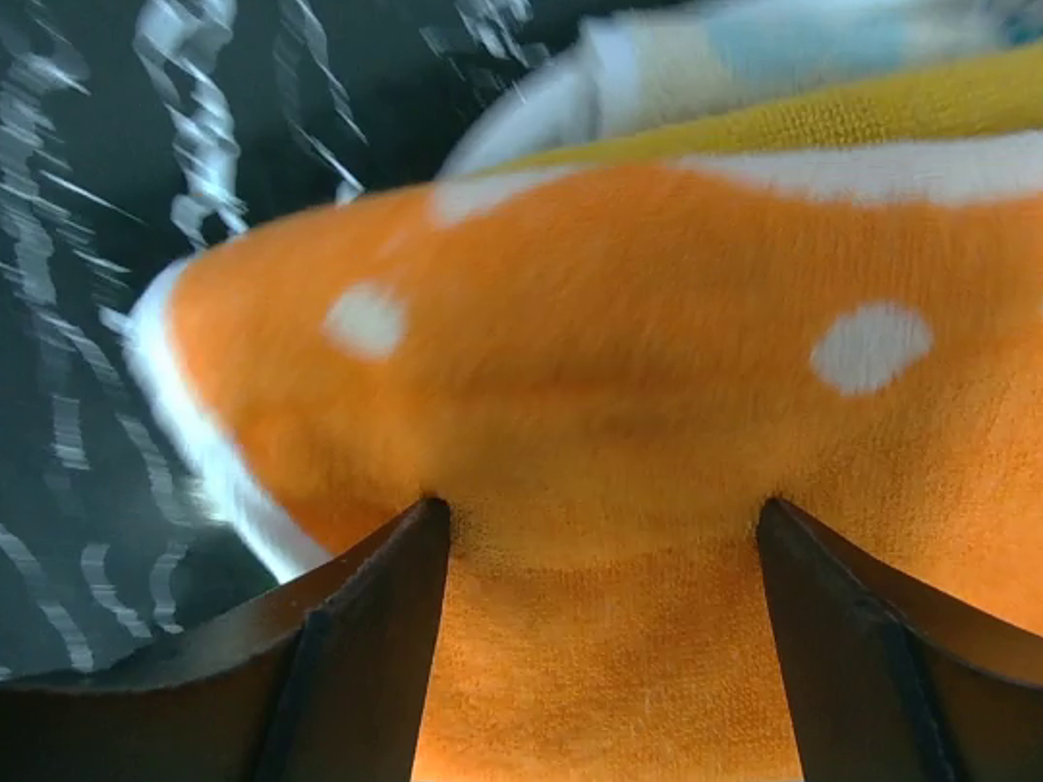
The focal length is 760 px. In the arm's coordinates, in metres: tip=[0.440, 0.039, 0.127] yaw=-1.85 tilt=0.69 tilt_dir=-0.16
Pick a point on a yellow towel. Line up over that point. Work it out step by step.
Yellow towel: pixel (991, 91)
Going straight down, the gripper lands at: (603, 520)
Offset right in the picture ≈ 0.072 m
Offset up in the picture ≈ 0.080 m
Picture right, in the arm's axes = (cos(yaw), sin(yaw)) = (cos(-1.85), sin(-1.85)) = (-0.276, -0.961)
Picture up, in the arm's axes = (-sin(yaw), cos(yaw)) = (0.961, -0.276)
Move = offset right × picture right + offset up × picture up = 0.072 × (-0.276, -0.961) + 0.080 × (0.961, -0.276) = (0.057, -0.091) m
New position = tip + move = (0.440, 0.039) + (0.057, -0.091) = (0.497, -0.052) m
Length of the move = √(0.057² + (-0.091)²) = 0.107 m
Lined up before moving (within 0.02 m)? 0.107 ≥ 0.02, so no
